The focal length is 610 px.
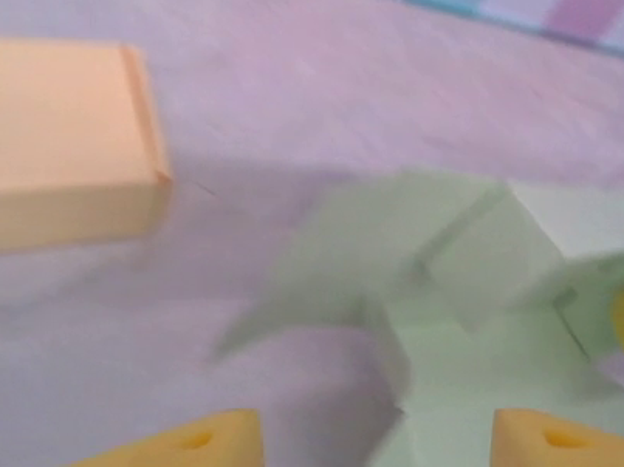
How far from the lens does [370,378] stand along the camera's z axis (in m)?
0.336

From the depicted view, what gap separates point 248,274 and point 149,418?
94 mm

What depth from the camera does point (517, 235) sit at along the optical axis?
0.206m

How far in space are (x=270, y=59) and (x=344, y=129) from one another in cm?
8.1

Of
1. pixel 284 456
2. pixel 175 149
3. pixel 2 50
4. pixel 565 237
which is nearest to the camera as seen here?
pixel 565 237

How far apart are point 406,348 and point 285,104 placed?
0.748 feet

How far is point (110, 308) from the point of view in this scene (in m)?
0.313

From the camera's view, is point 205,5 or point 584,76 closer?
point 205,5

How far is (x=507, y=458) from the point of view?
8.3 cm

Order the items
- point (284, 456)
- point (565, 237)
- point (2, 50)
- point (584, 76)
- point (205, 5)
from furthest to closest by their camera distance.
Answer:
point (584, 76)
point (205, 5)
point (2, 50)
point (284, 456)
point (565, 237)

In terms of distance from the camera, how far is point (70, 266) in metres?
0.320

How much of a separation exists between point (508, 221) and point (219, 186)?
0.696 ft

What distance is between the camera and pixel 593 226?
8.44 inches

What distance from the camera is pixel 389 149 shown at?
17.61 inches

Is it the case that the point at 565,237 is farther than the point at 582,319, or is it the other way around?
the point at 582,319

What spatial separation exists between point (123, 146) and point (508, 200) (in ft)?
0.660

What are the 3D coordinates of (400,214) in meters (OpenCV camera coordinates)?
(0.031, -0.007, 0.208)

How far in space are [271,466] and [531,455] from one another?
240 mm

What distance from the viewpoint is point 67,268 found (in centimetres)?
31.9

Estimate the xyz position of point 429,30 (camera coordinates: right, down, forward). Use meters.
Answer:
(0.112, -0.193, 0.562)

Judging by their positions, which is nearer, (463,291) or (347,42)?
(463,291)

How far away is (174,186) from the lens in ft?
1.208

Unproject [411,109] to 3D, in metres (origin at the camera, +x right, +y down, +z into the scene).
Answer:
(0.080, -0.101, 0.483)
